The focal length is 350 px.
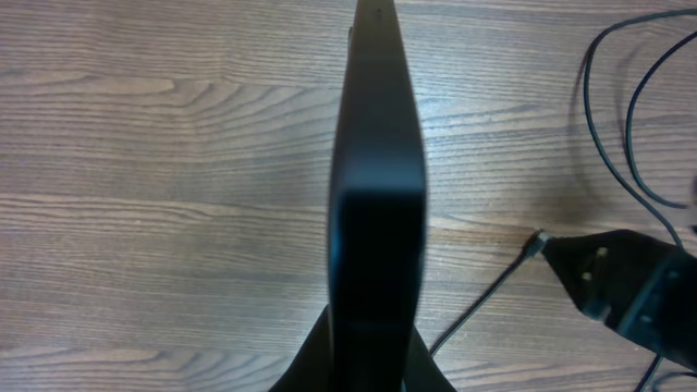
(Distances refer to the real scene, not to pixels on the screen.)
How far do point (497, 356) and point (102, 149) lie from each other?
473 millimetres

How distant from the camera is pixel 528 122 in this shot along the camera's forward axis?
369 millimetres

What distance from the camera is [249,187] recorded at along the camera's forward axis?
0.36 m

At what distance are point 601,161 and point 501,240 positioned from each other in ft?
0.45

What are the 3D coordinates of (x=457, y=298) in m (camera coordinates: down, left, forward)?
(0.111, -0.118, 0.384)

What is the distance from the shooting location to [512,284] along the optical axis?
384mm

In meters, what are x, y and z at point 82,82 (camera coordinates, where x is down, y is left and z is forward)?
(-0.114, 0.267, 0.349)

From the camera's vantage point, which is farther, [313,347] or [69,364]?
[69,364]

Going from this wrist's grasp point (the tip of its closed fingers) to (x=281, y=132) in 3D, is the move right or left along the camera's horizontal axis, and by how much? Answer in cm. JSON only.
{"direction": "left", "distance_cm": 6.8}

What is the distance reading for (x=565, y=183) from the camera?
37.6 centimetres

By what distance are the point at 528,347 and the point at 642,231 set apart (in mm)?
178

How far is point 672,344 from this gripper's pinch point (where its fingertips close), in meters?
0.24

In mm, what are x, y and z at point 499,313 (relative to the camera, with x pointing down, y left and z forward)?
(128, -164, 387)

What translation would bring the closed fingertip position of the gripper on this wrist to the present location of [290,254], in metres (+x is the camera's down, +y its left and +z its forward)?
(0.027, 0.061, 0.277)

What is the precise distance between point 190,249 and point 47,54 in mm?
237

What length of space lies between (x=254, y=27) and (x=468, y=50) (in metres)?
0.22

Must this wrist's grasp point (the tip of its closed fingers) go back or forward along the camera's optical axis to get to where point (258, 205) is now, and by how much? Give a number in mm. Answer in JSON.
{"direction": "forward", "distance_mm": 271}

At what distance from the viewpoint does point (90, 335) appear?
1.228 feet

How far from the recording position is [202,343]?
0.38 m

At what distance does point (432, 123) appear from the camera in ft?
1.20

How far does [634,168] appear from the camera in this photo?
1.229 feet

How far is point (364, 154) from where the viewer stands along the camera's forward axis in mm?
47

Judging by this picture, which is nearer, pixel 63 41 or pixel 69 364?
pixel 63 41

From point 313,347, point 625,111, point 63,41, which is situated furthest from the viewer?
point 625,111

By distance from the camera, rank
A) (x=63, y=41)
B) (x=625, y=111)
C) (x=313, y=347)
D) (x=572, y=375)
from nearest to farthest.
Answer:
1. (x=313, y=347)
2. (x=63, y=41)
3. (x=625, y=111)
4. (x=572, y=375)

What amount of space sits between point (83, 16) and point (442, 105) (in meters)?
0.37

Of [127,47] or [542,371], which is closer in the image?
[127,47]
